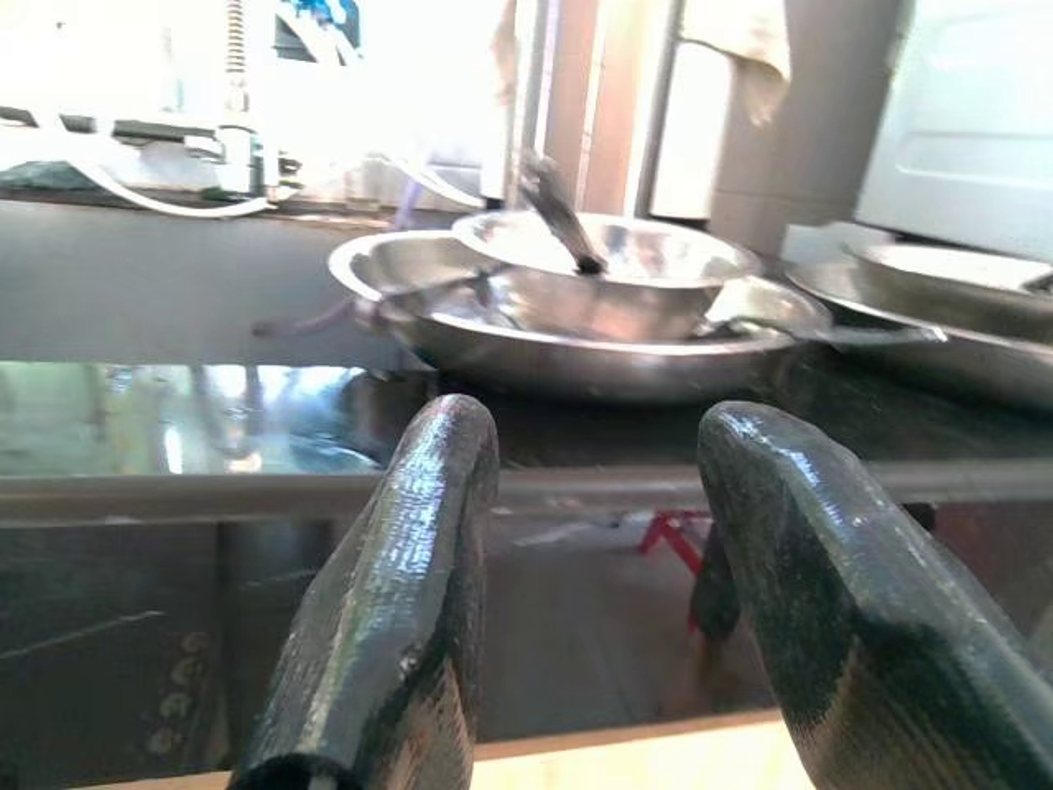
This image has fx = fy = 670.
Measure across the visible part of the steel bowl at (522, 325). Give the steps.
True size ≈ 15.6 cm
Edges: (329, 267), (738, 391)
Size in the image = sqrt((738 - 329)^2 + (391 - 267)^2) = 427 px
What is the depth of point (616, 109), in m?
0.44
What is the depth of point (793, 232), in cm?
69.1
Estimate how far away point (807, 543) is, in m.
0.07
